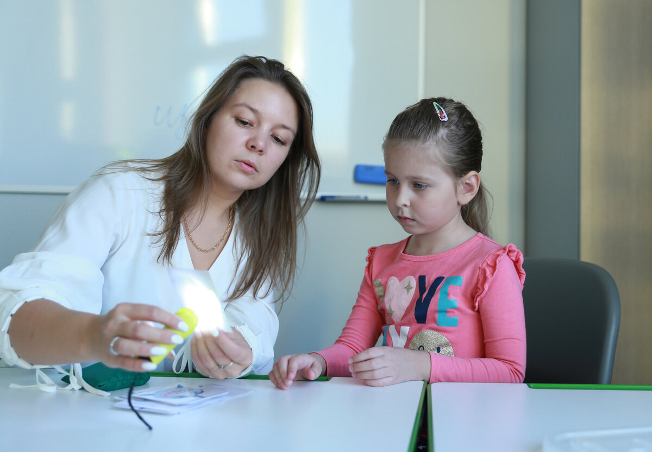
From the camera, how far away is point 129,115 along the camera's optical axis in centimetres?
175

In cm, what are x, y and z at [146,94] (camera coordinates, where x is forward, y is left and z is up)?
(176, 59, 43)

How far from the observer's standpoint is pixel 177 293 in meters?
0.67

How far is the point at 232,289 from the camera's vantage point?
1206 mm

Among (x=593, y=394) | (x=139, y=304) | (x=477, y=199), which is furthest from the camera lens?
(x=477, y=199)

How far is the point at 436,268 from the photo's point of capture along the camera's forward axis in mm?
1115

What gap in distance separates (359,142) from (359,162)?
0.24 ft

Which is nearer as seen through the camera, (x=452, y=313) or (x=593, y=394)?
(x=593, y=394)

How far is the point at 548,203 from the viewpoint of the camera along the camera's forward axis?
1925 mm

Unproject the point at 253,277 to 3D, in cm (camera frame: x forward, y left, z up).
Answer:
(121, 16, -12)

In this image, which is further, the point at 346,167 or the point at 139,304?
the point at 346,167

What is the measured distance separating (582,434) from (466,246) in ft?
1.89

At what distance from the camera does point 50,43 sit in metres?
1.70

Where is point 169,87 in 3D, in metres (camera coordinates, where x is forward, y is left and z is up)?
(1.77, 0.52, 0.46)

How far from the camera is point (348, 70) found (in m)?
1.92

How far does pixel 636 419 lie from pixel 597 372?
1.36 ft

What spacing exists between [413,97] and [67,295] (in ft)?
4.84

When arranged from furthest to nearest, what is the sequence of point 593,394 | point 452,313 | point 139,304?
point 452,313 → point 593,394 → point 139,304

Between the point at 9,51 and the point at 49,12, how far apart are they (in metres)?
0.17

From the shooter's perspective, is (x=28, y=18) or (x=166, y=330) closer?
(x=166, y=330)

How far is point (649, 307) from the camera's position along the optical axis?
177cm

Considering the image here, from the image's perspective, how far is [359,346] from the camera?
3.78ft

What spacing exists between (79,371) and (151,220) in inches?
16.5
